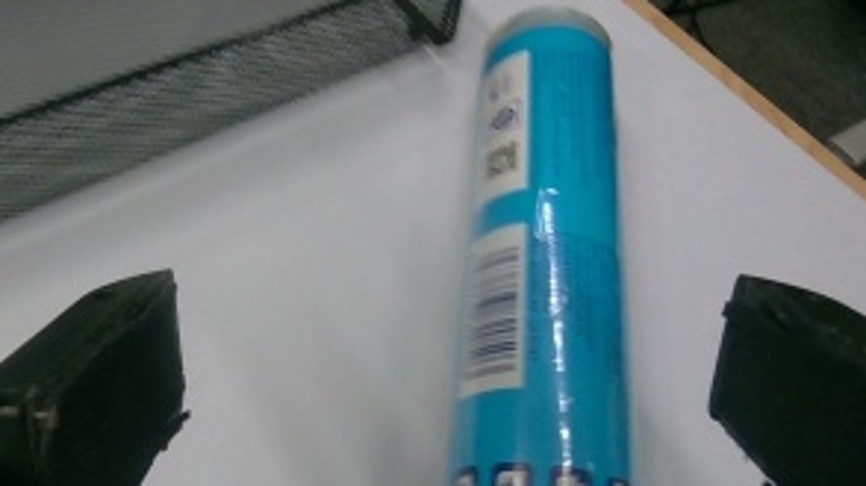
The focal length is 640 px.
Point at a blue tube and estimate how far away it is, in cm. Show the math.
Location: (540, 310)
Edges: (467, 322), (623, 318)
Size in pixels = sqrt((623 - 467)**2 + (322 - 318)**2) = 156 px
Physical size ~ 5.0 cm
Depth = focal length * physical size / size in pixels = 640 * 5.0 / 156 = 20.5 cm
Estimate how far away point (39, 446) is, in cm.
6.1
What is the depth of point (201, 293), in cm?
25.9
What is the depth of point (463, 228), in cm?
28.7
